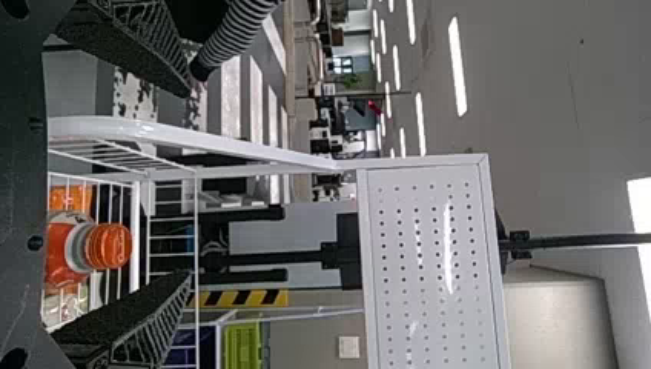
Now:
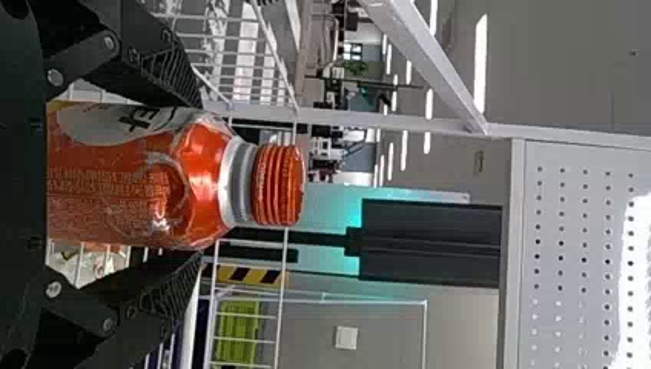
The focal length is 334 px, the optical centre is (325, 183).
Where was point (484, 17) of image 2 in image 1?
[454, 20]
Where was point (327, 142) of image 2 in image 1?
[327, 157]
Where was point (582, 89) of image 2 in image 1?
[547, 80]
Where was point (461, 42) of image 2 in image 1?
[438, 44]
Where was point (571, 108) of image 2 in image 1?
[541, 98]
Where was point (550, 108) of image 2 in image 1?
[523, 100]
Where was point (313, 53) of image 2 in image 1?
[302, 73]
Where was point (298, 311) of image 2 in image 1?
[299, 326]
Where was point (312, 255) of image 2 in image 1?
[307, 272]
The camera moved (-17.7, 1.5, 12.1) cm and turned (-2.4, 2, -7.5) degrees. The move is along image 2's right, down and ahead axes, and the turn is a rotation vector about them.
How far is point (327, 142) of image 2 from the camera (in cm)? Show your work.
Match in image 1: (327, 157)
Lens distortion: small
Without the rotation = (327, 157) rotated by (2.4, -2, 7.5) degrees = (320, 143)
Shift in x = 320 − 327 = -7 px, too small to triangulate
Depth ≈ 807.6 cm
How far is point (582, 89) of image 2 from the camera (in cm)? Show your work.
Match in image 1: (547, 80)
Lens distortion: small
Without the rotation = (547, 80) rotated by (2.4, -2, 7.5) degrees = (545, 96)
Shift in x = 545 − 582 = -37 px
Pixels from centre = 545 − 325 = 220 px
Depth = (focal length × move right − pixels from centre × move ahead) / shift = (334 × (-17.7) − 220 × 12.1) / (-37) = (-5911.8 − 2662) / (-37) = -8573.8 / (-37) = 231.7 cm
